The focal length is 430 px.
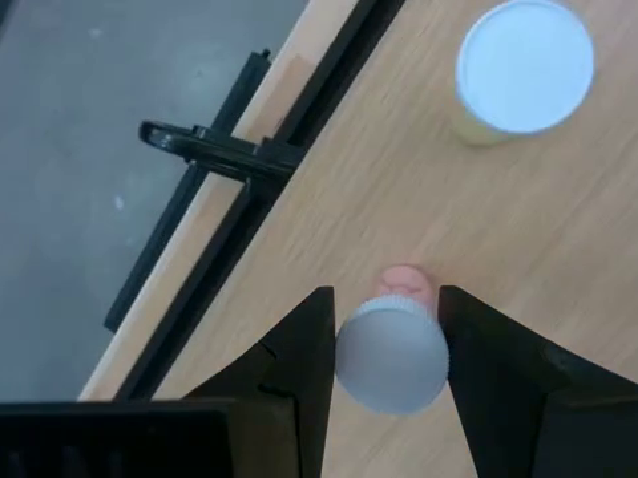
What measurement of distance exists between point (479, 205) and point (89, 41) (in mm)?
1316

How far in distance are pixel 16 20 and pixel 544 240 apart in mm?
1516

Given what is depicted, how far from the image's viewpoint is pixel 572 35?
0.256 feet

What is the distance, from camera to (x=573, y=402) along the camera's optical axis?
0.051 meters

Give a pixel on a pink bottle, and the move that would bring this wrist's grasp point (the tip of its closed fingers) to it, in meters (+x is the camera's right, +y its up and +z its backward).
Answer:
(392, 348), offset (-0.004, -0.006, 0.014)

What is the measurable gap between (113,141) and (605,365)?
4.137 feet

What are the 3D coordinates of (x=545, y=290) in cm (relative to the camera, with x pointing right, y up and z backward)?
(7.8, -1.8, -14.2)

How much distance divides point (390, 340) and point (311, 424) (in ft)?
0.094

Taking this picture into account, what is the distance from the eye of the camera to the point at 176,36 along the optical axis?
1.100 m

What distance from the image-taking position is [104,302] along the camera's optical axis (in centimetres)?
125.0

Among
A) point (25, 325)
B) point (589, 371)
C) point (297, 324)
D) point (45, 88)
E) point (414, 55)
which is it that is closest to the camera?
point (589, 371)

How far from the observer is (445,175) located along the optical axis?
0.146 metres

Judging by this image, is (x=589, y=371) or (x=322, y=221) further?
(x=322, y=221)

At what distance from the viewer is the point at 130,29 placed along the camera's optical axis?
1132 mm

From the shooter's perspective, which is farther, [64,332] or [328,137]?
[64,332]

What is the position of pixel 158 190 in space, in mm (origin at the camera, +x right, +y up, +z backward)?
(-416, 127, -1164)

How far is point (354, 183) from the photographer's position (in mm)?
154

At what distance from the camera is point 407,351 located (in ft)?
0.307
